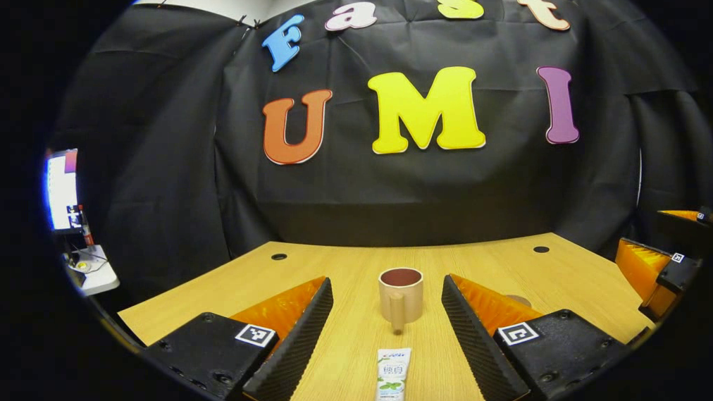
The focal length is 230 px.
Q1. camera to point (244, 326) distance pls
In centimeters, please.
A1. 7.7 cm

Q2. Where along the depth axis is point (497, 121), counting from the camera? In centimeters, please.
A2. 49.0 cm

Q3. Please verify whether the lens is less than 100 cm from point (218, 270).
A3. yes

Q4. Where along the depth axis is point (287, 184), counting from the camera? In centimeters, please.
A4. 71.5 cm

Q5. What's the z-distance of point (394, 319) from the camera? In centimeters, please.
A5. 28.2 cm

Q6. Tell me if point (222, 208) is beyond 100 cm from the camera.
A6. no

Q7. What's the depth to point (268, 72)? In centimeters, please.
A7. 72.2 cm

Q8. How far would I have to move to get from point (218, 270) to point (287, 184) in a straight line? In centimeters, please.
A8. 38.4 cm

